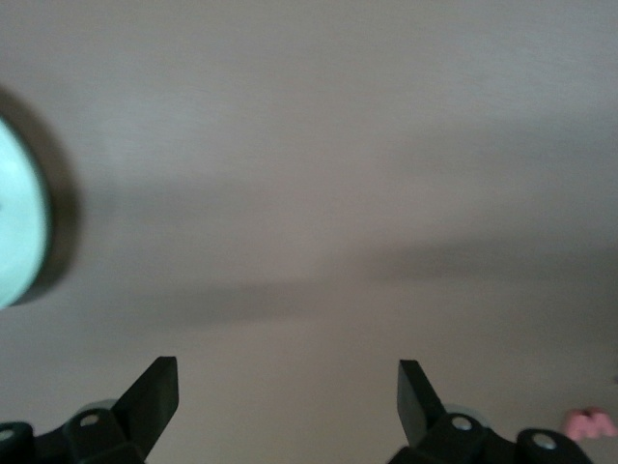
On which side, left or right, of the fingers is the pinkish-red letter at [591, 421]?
Right
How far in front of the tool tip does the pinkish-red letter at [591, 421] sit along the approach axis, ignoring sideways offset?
About 5.5 in
